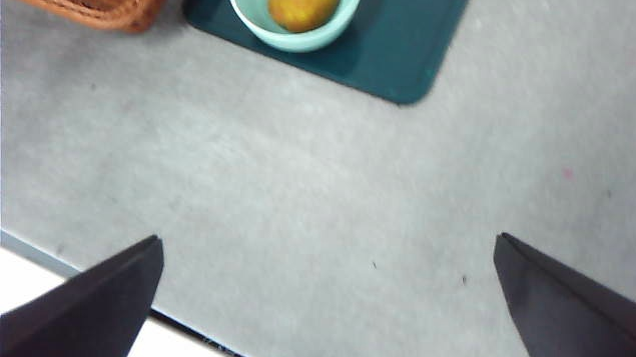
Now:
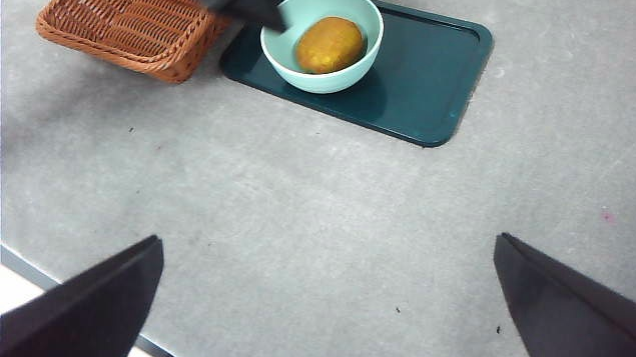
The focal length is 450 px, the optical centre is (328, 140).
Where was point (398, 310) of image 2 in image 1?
[374, 265]
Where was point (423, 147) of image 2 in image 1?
[398, 106]
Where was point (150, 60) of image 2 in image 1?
[109, 17]
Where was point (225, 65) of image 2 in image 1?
[189, 12]
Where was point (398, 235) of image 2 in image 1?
[374, 195]
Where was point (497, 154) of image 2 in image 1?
[470, 112]
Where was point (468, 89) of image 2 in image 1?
[444, 44]
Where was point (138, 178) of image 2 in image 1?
[108, 140]
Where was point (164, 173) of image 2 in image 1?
[136, 135]
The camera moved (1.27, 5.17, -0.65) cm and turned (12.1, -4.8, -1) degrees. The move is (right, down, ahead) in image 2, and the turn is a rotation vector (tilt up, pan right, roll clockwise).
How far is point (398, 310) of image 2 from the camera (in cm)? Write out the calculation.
In image 1: (374, 265)
Lens distortion: small
Corrected for the turn = (374, 265) rotated by (-12.1, 4.8, 1) degrees = (415, 379)
Disparity in y = 379 - 310 = 69 px
Pixels from centre = 379 - 140 = 239 px
Depth = (focal length * move down - pixels from centre * move ahead) / disparity = (450 * 5.17 - 239 * (-0.65)) / 69 = (2326.5 - (-155.35)) / 69 = 2481.85 / 69 = 36.0 cm
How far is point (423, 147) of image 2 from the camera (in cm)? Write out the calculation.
In image 1: (398, 106)
Lens distortion: small
Corrected for the turn = (398, 106) rotated by (-12.1, 4.8, 1) degrees = (438, 203)
Disparity in y = 203 - 147 = 56 px
Pixels from centre = 203 - 140 = 63 px
Depth = (focal length * move down - pixels from centre * move ahead) / disparity = (450 * 5.17 - 63 * (-0.65)) / 56 = (2326.5 - (-40.95)) / 56 = 2367.45 / 56 = 42.3 cm
